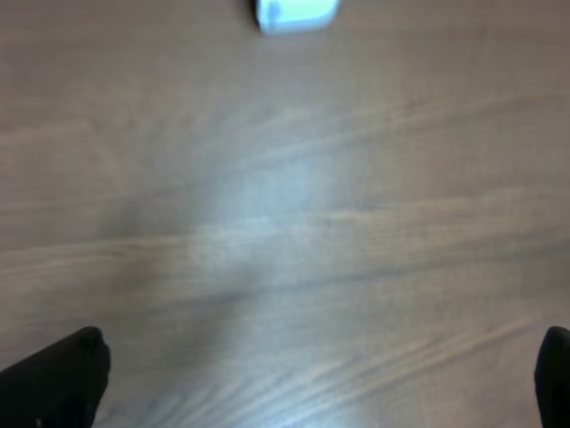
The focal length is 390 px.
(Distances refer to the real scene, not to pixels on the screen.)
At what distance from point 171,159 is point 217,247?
0.340ft

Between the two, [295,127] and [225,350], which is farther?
[295,127]

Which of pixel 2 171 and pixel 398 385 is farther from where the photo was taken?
pixel 398 385

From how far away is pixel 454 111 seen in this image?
0.474 m

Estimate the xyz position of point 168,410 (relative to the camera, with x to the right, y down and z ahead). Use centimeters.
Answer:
(-11.7, 19.7, 38.8)

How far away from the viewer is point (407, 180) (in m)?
0.455

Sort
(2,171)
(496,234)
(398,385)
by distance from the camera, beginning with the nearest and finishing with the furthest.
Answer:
(2,171) → (398,385) → (496,234)

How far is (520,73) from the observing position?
49.7cm

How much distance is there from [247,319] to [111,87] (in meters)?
0.278

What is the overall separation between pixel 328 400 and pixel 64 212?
1.101ft

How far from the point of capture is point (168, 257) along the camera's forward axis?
1.309 ft

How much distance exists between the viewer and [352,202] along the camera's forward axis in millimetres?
440

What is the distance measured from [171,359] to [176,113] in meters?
0.254

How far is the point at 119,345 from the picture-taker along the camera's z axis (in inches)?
15.14

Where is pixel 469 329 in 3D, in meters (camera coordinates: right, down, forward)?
(0.223, 0.140, 0.455)

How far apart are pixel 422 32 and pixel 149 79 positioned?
1.088 feet

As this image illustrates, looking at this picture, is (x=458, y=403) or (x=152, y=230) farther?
(x=458, y=403)

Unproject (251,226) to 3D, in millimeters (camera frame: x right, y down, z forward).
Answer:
(-36, 13, 417)

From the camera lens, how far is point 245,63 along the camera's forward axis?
0.430m

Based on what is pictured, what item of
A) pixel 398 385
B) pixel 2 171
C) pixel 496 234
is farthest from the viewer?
pixel 496 234

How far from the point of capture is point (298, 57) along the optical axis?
0.442 m

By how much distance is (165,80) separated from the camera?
1.354 feet

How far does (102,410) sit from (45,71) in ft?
1.110
